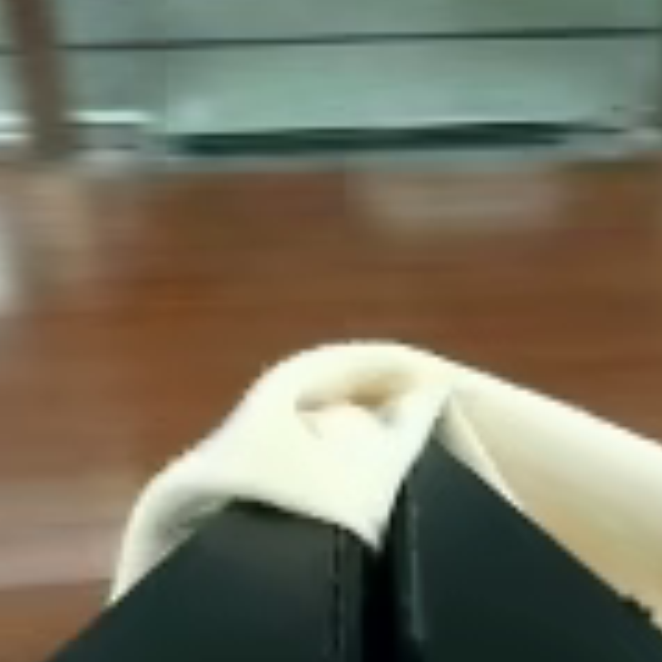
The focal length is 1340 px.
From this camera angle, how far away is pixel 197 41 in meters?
1.59

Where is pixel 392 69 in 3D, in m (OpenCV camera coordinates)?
(0.074, -0.318, 1.612)

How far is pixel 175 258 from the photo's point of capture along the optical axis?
54.02 inches

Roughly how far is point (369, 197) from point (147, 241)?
25.3cm

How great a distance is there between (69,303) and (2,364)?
113 millimetres

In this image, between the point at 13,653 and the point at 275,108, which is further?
the point at 275,108

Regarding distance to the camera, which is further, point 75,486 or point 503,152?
point 503,152

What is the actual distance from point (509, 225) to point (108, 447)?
533 millimetres

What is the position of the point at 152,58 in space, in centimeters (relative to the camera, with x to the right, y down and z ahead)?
(-21.3, -32.7, 159.7)

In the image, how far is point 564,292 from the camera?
1.31m

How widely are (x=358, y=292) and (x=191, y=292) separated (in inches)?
6.43

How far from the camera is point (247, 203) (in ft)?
4.84

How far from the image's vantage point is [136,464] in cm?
109.3

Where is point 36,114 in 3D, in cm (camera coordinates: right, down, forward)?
(-35.0, -25.8, 159.4)

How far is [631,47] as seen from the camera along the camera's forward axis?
159.8 cm

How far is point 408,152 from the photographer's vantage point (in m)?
1.57

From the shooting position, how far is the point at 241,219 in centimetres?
144.4

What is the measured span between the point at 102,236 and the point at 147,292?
0.431 ft

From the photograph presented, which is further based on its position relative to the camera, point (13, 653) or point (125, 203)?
point (125, 203)

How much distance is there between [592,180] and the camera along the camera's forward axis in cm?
151.1
